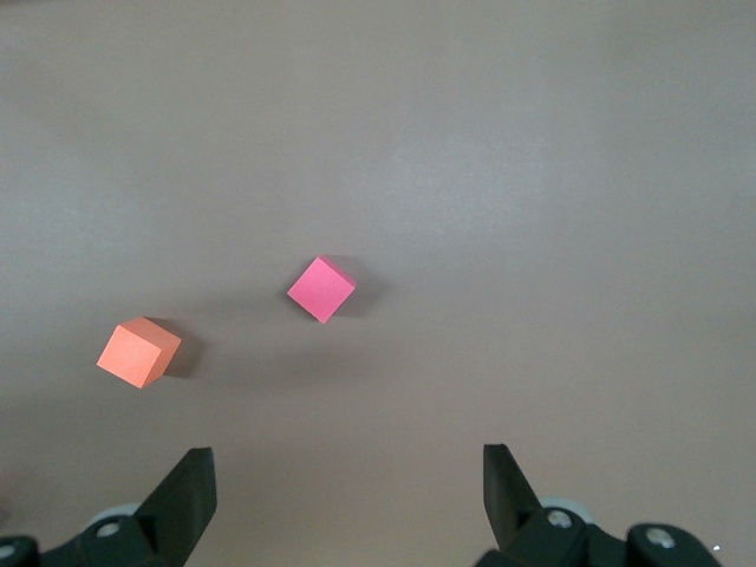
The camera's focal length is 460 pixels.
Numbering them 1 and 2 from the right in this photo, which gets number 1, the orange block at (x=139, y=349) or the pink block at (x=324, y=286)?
the pink block
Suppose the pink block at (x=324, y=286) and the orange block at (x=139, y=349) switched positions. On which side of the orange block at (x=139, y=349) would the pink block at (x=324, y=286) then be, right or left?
left
